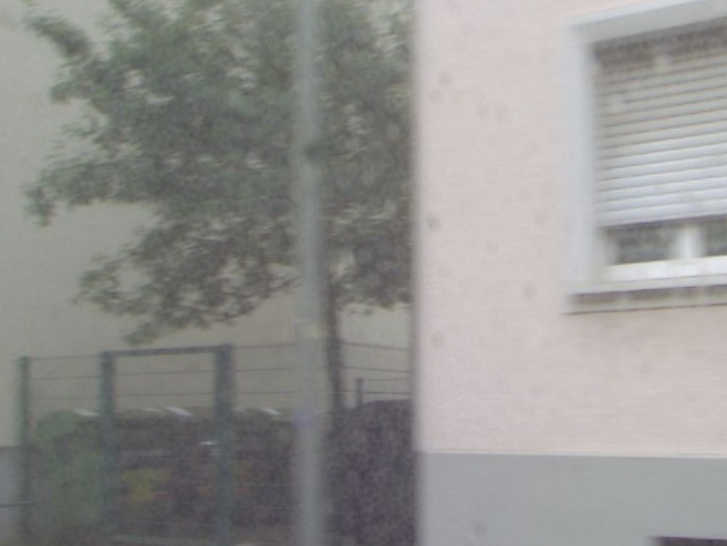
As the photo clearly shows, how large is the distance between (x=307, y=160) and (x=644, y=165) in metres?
2.17

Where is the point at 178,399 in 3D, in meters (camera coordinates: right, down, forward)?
(-2.32, 1.55, 13.92)

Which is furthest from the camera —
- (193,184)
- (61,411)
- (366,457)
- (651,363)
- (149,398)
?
(149,398)

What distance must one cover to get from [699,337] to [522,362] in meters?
1.11

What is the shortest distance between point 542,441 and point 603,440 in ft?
1.32

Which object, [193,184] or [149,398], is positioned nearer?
[193,184]

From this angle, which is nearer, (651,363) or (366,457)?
(651,363)

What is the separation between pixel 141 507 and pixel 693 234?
7329 millimetres

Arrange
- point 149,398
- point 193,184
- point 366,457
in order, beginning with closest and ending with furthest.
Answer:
point 193,184 → point 366,457 → point 149,398

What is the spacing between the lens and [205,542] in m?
11.9

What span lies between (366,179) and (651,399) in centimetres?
313

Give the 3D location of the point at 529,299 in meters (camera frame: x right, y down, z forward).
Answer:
(1.02, 0.16, 6.60)

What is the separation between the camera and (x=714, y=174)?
618 cm

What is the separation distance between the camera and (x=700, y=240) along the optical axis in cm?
621

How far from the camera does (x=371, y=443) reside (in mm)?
9652

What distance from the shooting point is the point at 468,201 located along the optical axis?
6918 millimetres

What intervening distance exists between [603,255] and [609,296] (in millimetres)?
365

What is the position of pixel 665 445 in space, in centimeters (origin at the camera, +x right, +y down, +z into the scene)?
(171, 93, 597)

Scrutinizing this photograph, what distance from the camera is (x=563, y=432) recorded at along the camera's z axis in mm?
6350

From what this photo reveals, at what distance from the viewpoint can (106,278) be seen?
13.2 meters

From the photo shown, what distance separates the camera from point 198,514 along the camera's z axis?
40.7 feet

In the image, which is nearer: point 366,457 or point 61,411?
point 366,457

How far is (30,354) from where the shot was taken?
1226cm
